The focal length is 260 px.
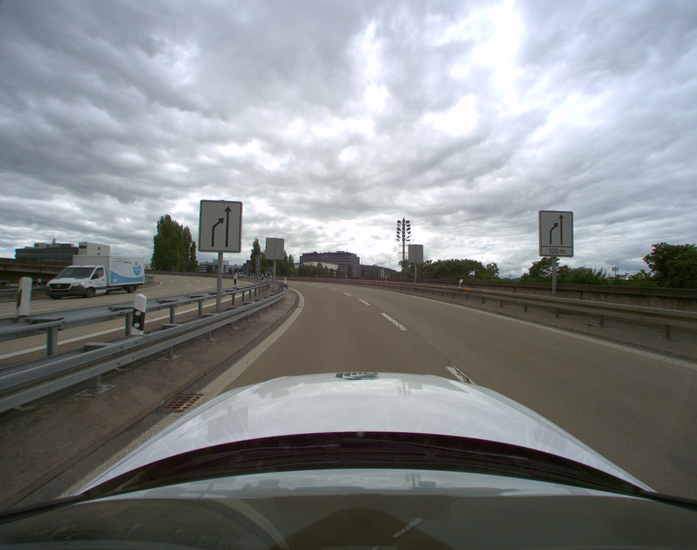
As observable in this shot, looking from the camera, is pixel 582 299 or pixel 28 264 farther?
pixel 28 264

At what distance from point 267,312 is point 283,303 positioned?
12.0 ft

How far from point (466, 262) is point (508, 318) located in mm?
35102

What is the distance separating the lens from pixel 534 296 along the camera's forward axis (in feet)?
28.1

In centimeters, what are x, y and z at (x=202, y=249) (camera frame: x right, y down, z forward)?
(-464, -73, 803)

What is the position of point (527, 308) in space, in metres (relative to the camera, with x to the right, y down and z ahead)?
(6.55, 1.31, 9.81)

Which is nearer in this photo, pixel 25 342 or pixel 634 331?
pixel 25 342

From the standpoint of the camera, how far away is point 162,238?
6656 centimetres

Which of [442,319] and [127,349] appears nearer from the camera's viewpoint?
[127,349]

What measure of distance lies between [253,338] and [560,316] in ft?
29.4

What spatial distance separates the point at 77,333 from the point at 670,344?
12.3 meters

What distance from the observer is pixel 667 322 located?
5.24 meters

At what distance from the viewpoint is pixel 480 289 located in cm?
1166

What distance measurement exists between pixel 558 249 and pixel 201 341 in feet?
36.9

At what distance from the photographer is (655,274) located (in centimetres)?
4899

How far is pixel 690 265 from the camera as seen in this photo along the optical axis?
39.3 metres

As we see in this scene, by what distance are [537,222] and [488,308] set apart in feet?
11.4

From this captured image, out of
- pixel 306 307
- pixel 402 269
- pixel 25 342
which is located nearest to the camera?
pixel 25 342

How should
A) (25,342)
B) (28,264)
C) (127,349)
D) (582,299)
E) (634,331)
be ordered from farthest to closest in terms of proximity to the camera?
(28,264) → (582,299) → (634,331) → (25,342) → (127,349)

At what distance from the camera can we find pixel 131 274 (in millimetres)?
21390

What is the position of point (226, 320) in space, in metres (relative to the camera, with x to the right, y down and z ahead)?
(-2.99, 1.09, 6.14)

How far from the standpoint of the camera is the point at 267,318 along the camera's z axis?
9.15m

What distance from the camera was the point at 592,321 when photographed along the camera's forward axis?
7180 millimetres
